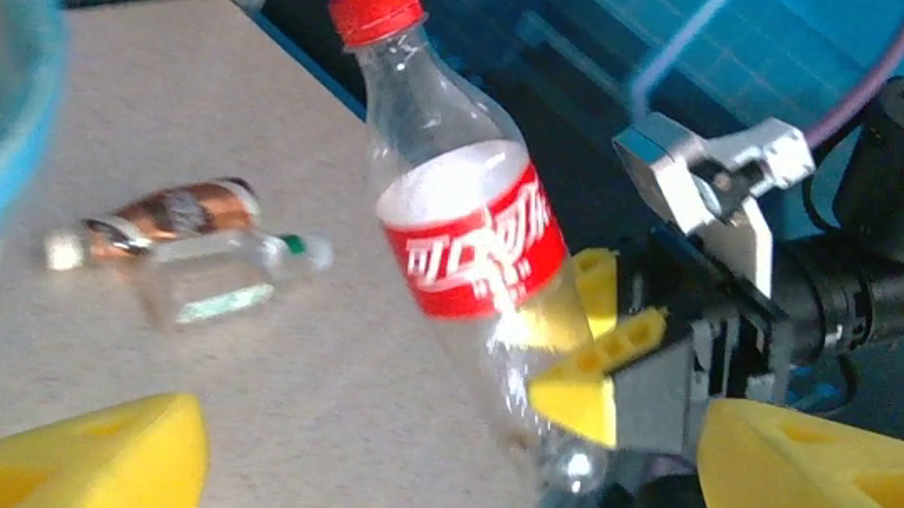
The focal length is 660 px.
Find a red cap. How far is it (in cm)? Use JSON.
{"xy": [379, 7], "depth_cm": 21.5}
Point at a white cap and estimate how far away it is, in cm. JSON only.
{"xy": [66, 247], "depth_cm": 48.7}
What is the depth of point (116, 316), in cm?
50.1
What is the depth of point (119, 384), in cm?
46.6
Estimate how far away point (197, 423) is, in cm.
9.3
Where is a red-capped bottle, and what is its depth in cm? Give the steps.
Pixel: (462, 205)
Edges: (400, 266), (549, 205)
Apparent span = √((549 − 400)² + (266 − 205)²) = 161 px
True span ≈ 6.1 cm
Distance = focal length × true span ÷ apparent span = 660 × 6.1 ÷ 161 = 25.0 cm
